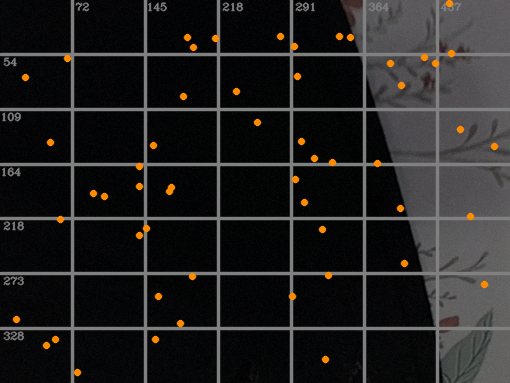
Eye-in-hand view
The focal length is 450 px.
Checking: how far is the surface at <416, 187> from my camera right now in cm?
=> 12.2
